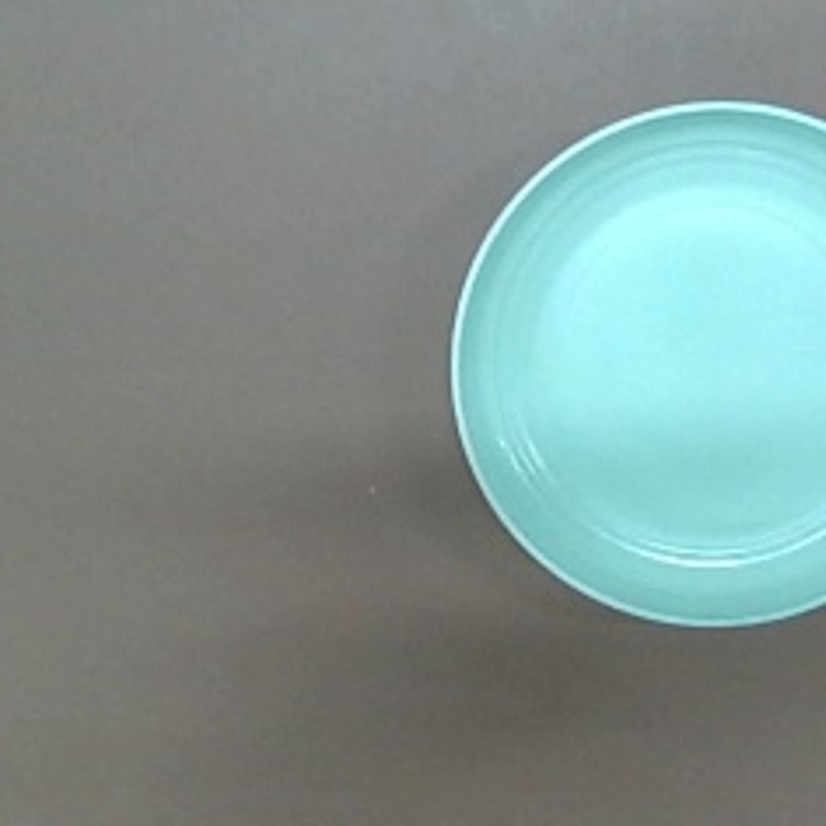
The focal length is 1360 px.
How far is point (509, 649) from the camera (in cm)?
54.6
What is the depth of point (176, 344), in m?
0.529
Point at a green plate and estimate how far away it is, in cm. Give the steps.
Pixel: (719, 369)
Endpoints: (717, 103), (717, 624)
Size in the image = 624 - 103 = 521 px
True size ≈ 19.6 cm
Distance from the camera = focal length · true size / size in the image = 1360 · 19.6 / 521 = 51.2 cm
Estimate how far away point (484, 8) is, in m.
0.506
